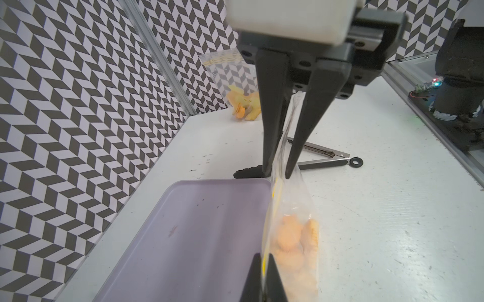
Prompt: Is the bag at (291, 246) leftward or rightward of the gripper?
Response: right

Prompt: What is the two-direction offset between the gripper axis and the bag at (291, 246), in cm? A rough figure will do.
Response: 5 cm to the right / 12 cm down

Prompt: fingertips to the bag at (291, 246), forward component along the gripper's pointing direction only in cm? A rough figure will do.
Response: 10 cm

